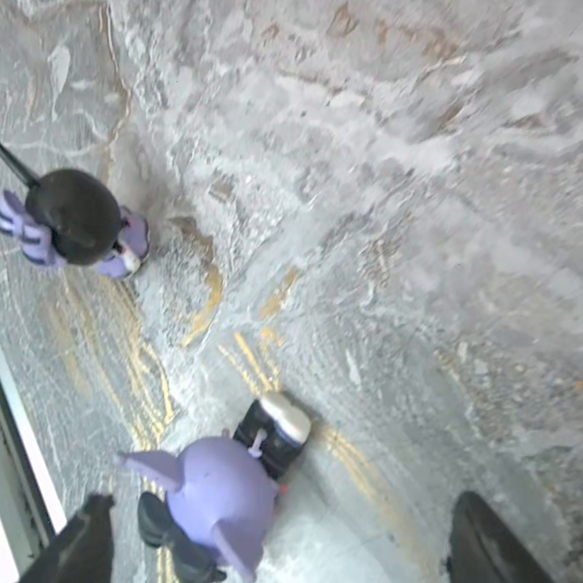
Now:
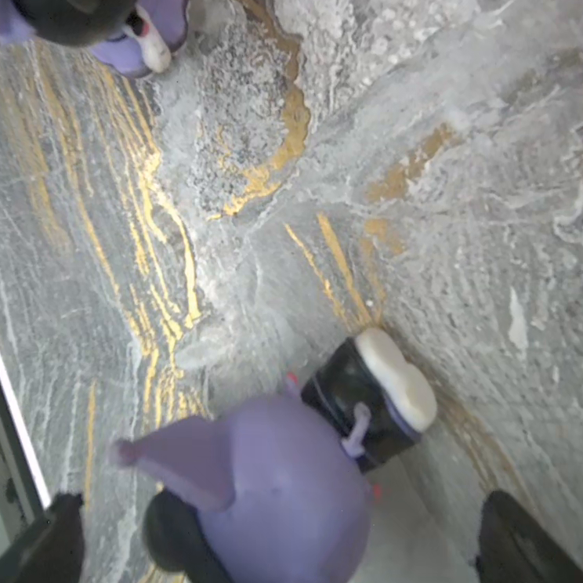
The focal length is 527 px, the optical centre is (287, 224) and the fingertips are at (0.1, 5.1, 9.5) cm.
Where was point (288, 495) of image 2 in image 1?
[215, 475]
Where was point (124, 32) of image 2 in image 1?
[113, 254]
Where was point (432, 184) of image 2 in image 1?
[293, 300]
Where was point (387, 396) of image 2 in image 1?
[275, 423]
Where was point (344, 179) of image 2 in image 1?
[245, 309]
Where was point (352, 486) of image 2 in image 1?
[256, 471]
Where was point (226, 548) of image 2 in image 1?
[182, 516]
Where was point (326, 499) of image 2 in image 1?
[238, 476]
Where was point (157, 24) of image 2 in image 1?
[130, 246]
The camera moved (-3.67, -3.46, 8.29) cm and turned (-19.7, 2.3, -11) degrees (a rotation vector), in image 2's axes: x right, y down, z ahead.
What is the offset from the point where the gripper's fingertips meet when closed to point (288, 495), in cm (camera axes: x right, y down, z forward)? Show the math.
Same point in image 1: (215, 475)
Lens distortion: small
With the camera's turn undone = (215, 475) rotated by (19.7, -2.3, 11) degrees = (174, 261)
Parallax in y = 261 - 495 = -234 px
Pixels from centre = 261 - 224 = 37 px
Depth = (focal length · move down - pixels from centre · move ahead) / parallax = (527 · (-3.46) - 37 · 8.29) / (-234) = (-1823.42 - 306.73) / (-234) = -2130.15 / (-234) = 9.1 cm
Right of the camera ≈ 0.0 cm
Down from the camera ≈ 4.4 cm
Offset = (right, down, depth) - fingertips = (0.0, 4.4, 9.1) - (0.1, 5.1, 9.5) = (-0.1, -0.7, -0.4) cm
If I closed now, would that point be between the fingertips? yes
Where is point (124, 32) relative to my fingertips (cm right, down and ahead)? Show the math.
Same point in image 1: (113, 254)
Lens distortion: small
With the camera's turn undone = (113, 254) rotated by (19.7, -2.3, 11) degrees = (95, 29)
Parallax in x = 95 - 124 = -29 px
Pixels from centre = 95 - 287 = -192 px
Depth = (focal length · move right - pixels from centre · move ahead) / parallax = (527 · (-3.67) - (-192) · 8.29) / (-29) = (-1934.09 - (-1591.68)) / (-29) = -342.41 / (-29) = 11.8 cm
Right of the camera ≈ -3.6 cm
Down from the camera ≈ -4.0 cm
Offset = (right, down, depth) - fingertips = (-3.6, -4.0, 11.8) - (0.1, 5.1, 9.5) = (-3.7, -9.1, 2.3) cm
If I closed now, would that point be between the fingertips? no
